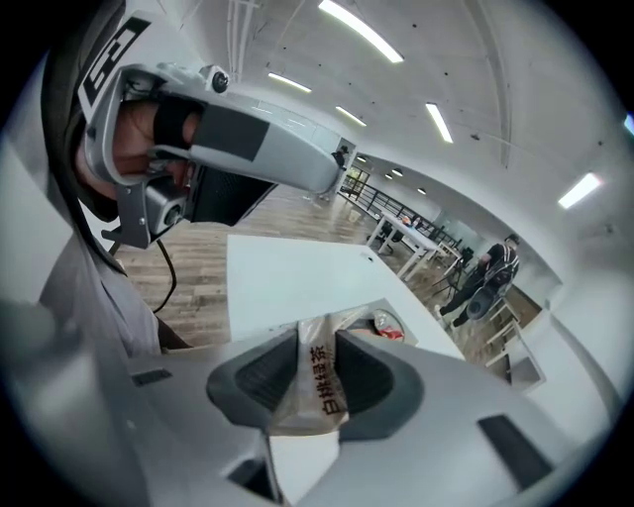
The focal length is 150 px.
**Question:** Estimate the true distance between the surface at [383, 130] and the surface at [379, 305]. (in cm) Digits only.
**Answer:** 620.5

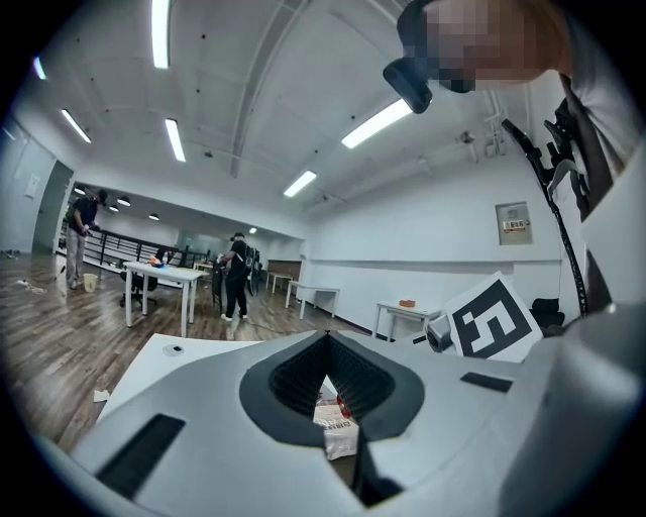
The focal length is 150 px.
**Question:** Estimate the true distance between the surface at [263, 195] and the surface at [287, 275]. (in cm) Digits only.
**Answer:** 295.5

